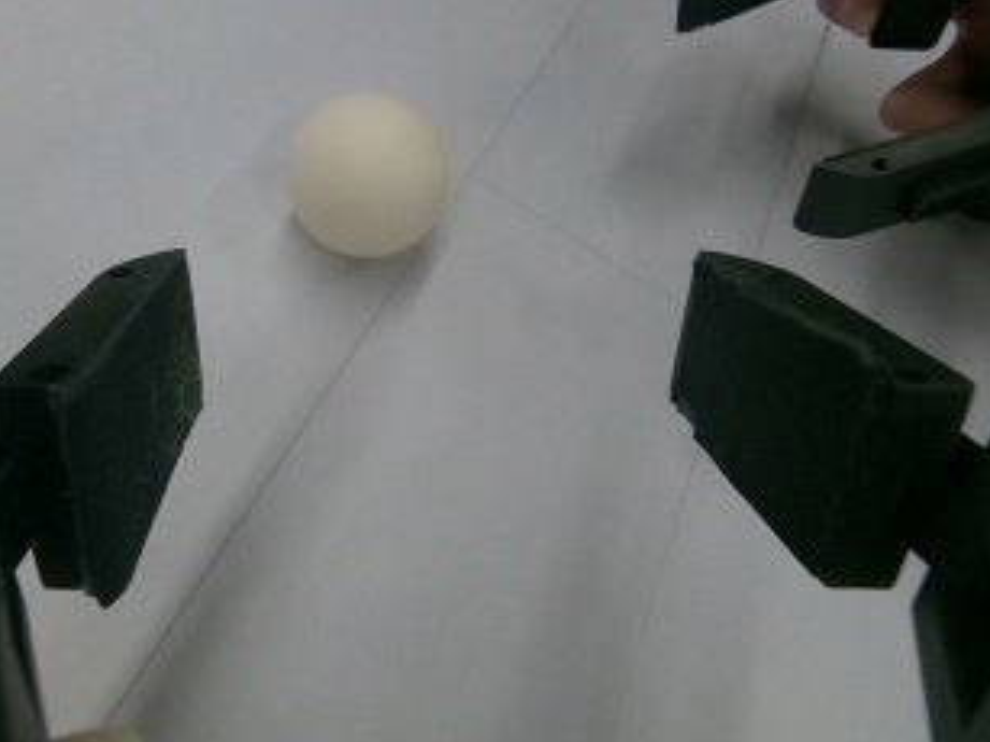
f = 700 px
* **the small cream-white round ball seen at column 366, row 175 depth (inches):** 6
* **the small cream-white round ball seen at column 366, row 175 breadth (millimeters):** 39
